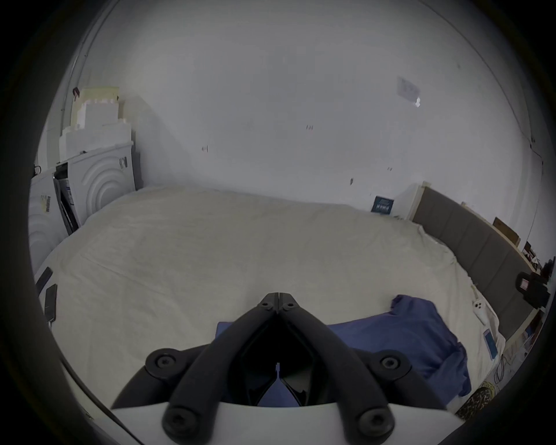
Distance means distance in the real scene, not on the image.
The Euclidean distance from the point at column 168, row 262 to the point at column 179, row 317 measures 0.18 metres.
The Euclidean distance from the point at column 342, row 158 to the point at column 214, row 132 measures 0.82 metres.
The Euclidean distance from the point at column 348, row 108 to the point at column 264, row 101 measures 0.51 metres.
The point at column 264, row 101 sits 0.79 metres from the camera.
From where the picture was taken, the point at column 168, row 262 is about 0.40 metres away.
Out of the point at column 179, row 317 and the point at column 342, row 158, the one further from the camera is the point at column 342, row 158.
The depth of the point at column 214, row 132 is 0.88 metres.
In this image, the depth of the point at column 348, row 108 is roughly 0.78 metres.
